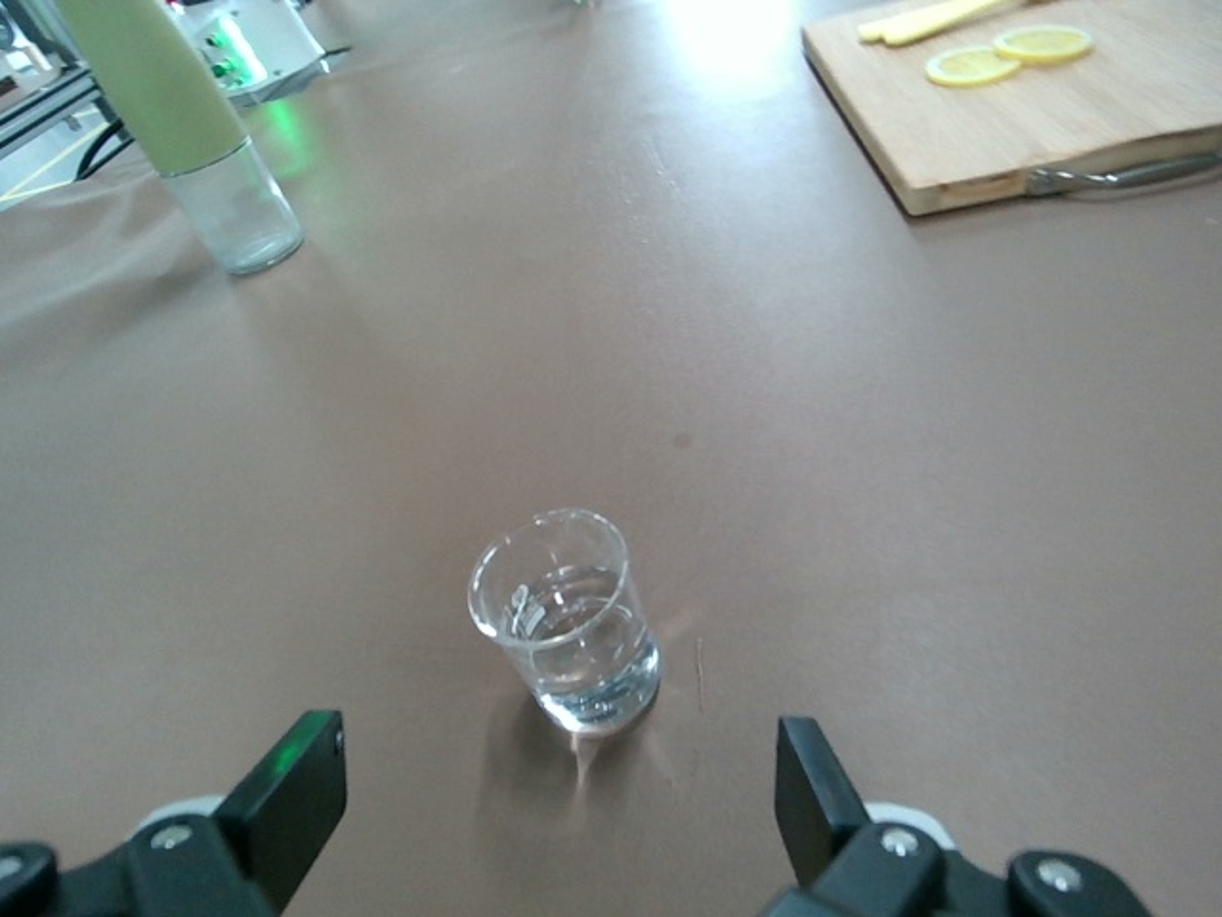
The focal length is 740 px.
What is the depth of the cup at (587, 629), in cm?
24.0
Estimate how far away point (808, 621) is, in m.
0.251
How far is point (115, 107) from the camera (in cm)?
50.0
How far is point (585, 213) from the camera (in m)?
0.513
